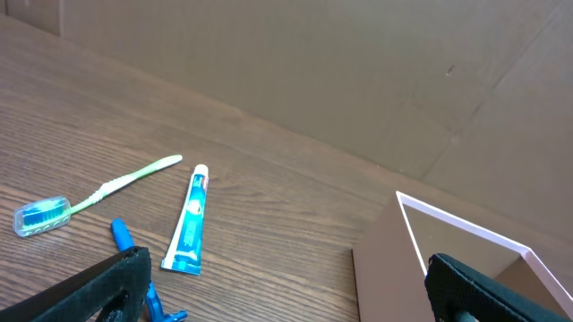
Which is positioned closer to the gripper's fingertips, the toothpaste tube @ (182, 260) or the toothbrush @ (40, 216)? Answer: The toothpaste tube.
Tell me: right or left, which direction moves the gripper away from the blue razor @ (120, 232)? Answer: Right.
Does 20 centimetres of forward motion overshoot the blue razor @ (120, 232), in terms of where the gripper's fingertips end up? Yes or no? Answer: Yes.
